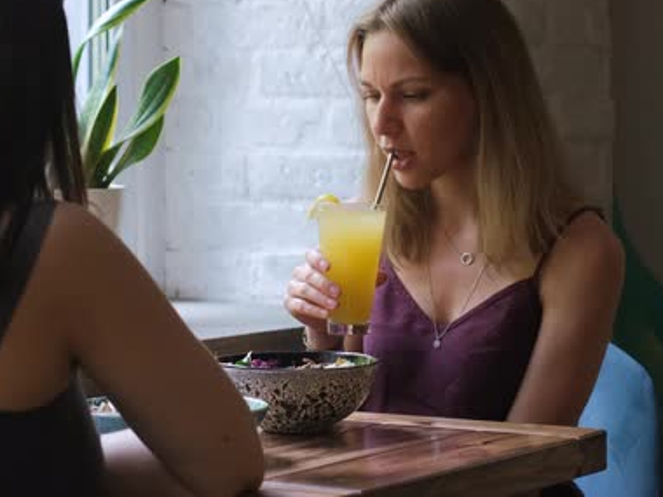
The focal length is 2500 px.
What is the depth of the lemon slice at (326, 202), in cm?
245.7
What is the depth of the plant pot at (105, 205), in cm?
285.7
